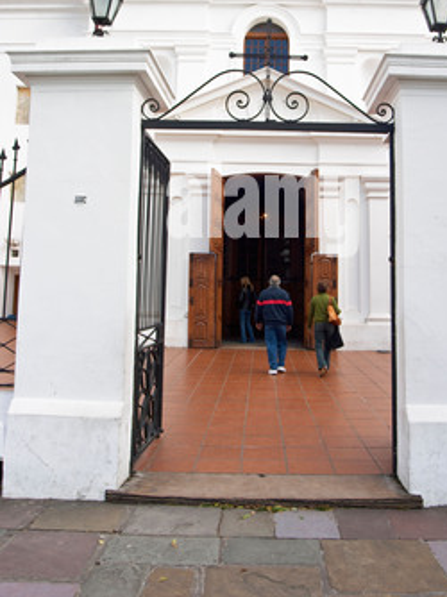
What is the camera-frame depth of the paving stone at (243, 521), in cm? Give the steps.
Edges: (220, 523), (274, 524)
Physical size parallel to the image plane: about 35.4 cm
Size in the image = sqrt((274 - 220)^2 + (524 - 523)^2) = 54 px
Focal length: about 550 px
Depth = focal length * physical size / size in the image = 550 * 35.4 / 54 = 360.6 cm
